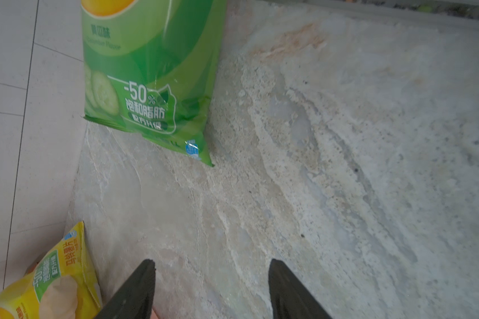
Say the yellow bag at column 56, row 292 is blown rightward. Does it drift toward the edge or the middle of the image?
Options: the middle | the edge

the middle

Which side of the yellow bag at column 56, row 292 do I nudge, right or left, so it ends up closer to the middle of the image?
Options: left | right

left

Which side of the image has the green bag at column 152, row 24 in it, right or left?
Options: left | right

left

